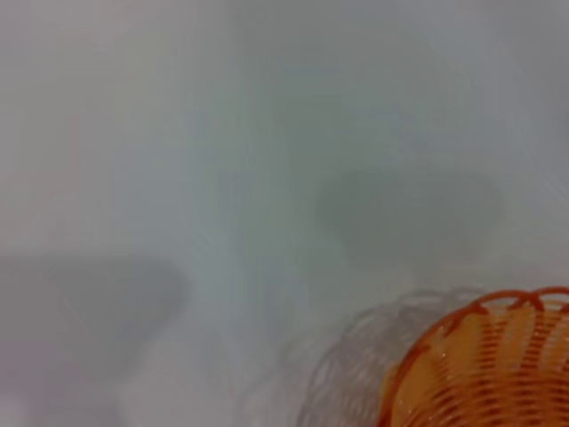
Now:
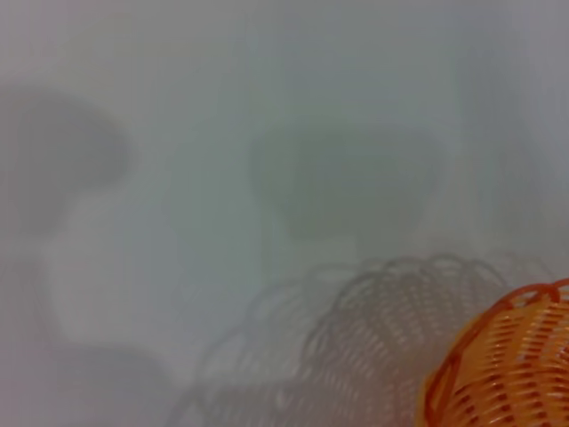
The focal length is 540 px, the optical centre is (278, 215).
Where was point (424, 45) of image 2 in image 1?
[505, 76]
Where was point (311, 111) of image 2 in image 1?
[437, 161]
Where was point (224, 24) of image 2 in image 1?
[352, 118]
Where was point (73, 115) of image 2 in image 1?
[279, 222]
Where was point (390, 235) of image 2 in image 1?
[536, 242]
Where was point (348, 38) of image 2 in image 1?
[444, 93]
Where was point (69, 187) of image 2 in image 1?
[294, 275]
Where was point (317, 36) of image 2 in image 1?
[421, 101]
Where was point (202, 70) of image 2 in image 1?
[349, 159]
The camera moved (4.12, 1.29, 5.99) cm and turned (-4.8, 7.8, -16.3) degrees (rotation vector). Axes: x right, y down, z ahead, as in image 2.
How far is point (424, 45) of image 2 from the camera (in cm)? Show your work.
Match in image 1: (505, 76)
Lens distortion: small
With the camera's turn undone = (505, 76) rotated by (4.8, -7.8, 16.3) degrees = (462, 93)
Parallax in y = 93 - 45 = 48 px
Pixels from centre = 93 - 215 = -122 px
Depth = (focal length * move down - pixels from centre * move ahead) / parallax = (540 * 1.29 - (-122) * 5.99) / 48 = (696.6 - (-730.78)) / 48 = 1427.38 / 48 = 29.7 cm
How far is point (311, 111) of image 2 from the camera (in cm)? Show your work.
Match in image 1: (437, 161)
Lens distortion: small
With the camera's turn undone = (437, 161) rotated by (4.8, -7.8, 16.3) degrees = (376, 154)
Parallax in x = 376 - 311 = 65 px
Pixels from centre = 376 - 278 = 98 px
Depth = (focal length * move right - pixels from centre * move ahead) / parallax = (540 * 4.12 - 98 * 5.99) / 65 = (2224.8 - 587.02) / 65 = 1637.78 / 65 = 25.2 cm
